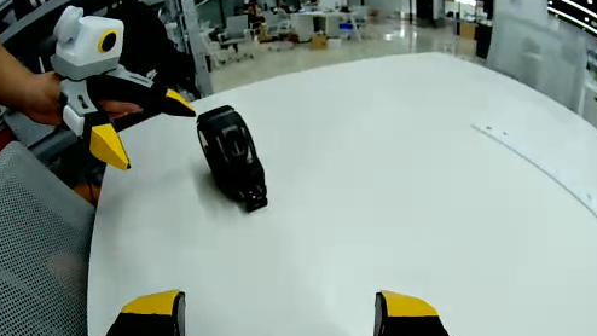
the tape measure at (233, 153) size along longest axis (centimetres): 12.3
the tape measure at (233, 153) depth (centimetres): 26.3
